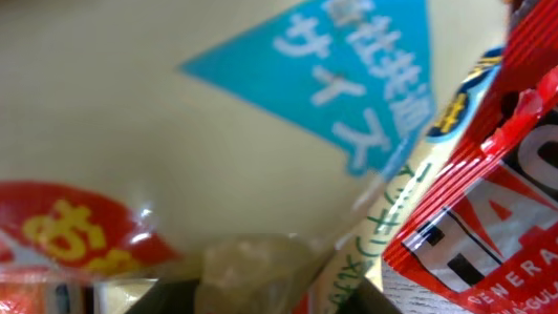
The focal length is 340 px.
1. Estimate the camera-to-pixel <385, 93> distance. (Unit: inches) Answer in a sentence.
Along the camera's viewing axis, pixel <385, 93> is 2.4 inches out.
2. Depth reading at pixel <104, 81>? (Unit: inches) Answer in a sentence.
From the viewpoint of this photo, pixel <104, 81> is 2.3 inches away.
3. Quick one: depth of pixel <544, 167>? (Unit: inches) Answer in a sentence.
The estimated depth of pixel <544, 167> from the camera is 3.3 inches.
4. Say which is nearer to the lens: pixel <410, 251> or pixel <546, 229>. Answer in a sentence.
Between pixel <410, 251> and pixel <546, 229>, the one that comes first in depth is pixel <546, 229>.
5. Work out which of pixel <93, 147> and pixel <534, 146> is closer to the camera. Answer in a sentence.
Pixel <93, 147> and pixel <534, 146> differ in depth, and the closer of them is pixel <93, 147>.
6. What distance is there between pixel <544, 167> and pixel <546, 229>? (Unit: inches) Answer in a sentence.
A straight line from pixel <544, 167> to pixel <546, 229> would be 0.6 inches long.
